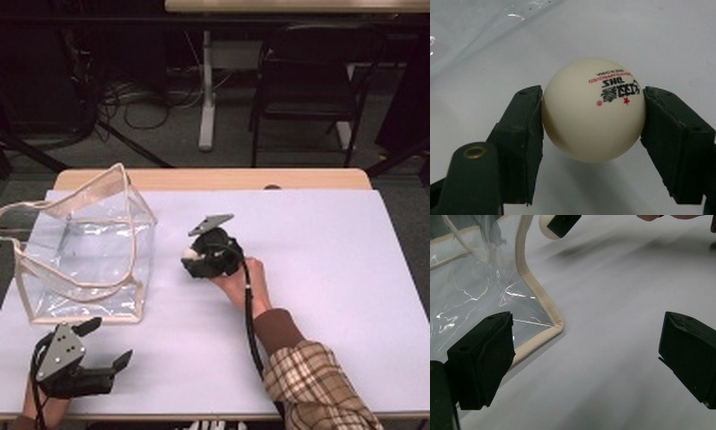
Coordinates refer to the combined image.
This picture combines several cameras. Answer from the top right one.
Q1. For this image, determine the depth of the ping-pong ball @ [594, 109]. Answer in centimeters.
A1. 7.3

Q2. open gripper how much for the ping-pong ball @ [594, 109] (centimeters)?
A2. 3.2

